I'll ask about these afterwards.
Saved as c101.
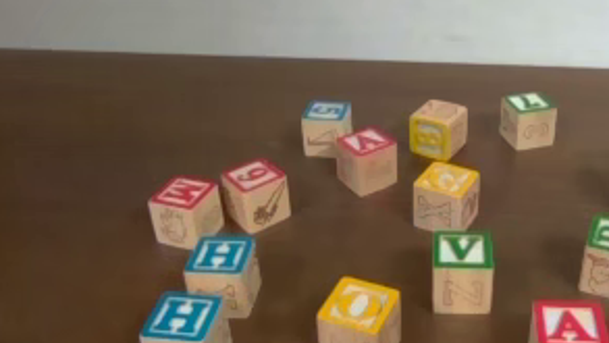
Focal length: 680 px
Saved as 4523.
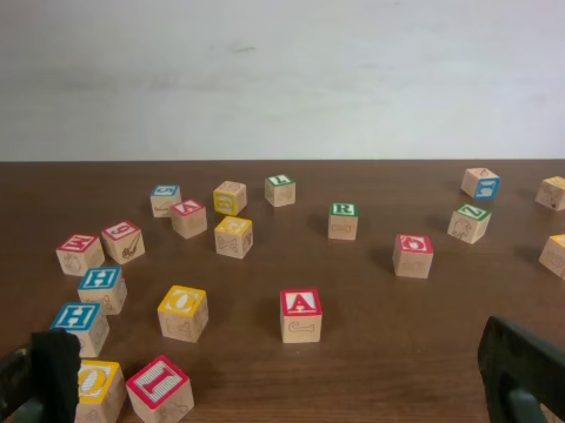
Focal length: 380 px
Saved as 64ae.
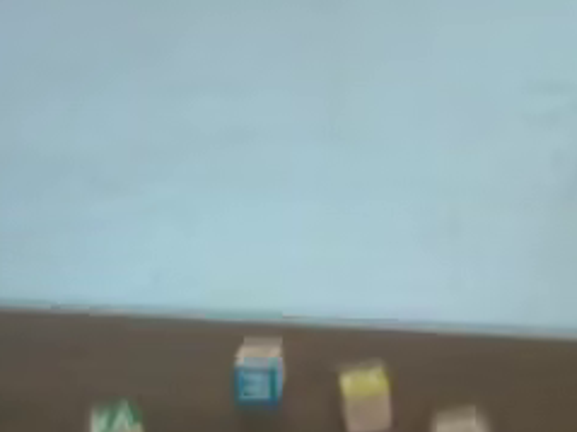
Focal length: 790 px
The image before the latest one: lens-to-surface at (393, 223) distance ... 18in
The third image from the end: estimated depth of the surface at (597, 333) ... 11in
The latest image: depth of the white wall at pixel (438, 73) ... 23in
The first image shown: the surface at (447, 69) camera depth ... 24in
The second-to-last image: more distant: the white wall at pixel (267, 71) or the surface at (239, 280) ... the white wall at pixel (267, 71)
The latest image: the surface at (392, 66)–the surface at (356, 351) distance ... 9in
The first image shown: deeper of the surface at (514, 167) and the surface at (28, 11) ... the surface at (28, 11)
